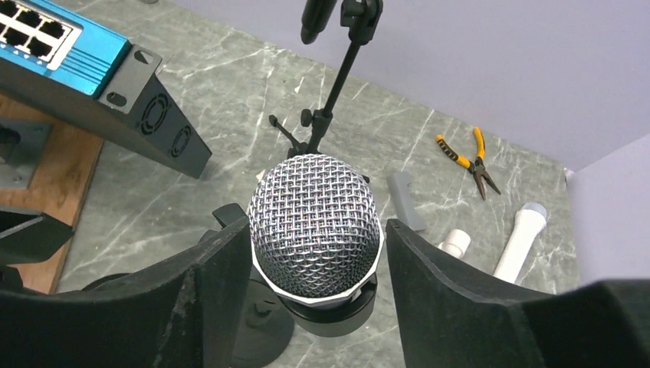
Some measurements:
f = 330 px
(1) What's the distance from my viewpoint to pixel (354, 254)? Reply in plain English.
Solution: Pixel (354, 254) lies at roughly 108 millimetres from the camera.
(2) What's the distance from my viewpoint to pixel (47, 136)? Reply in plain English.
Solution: Pixel (47, 136) lies at roughly 440 millimetres from the camera.
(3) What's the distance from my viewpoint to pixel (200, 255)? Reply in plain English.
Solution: Pixel (200, 255) lies at roughly 98 millimetres from the camera.
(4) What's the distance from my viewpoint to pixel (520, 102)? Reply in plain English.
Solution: Pixel (520, 102) lies at roughly 632 millimetres from the camera.
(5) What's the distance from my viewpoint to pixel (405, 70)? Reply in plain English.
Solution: Pixel (405, 70) lies at roughly 636 millimetres from the camera.
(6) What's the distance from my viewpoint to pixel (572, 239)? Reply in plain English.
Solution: Pixel (572, 239) lies at roughly 644 millimetres from the camera.
